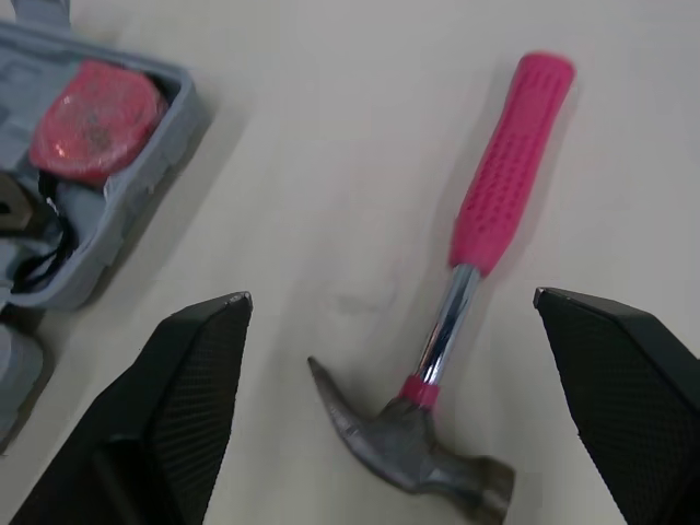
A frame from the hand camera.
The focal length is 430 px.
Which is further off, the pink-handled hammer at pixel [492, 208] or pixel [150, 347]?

the pink-handled hammer at pixel [492, 208]

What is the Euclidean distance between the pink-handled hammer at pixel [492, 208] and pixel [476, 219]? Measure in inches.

0.3 in

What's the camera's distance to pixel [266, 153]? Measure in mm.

194 mm

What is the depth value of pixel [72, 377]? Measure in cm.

16.3 cm

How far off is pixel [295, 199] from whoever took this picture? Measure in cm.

18.3 cm

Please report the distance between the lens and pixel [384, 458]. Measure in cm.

12.5 cm

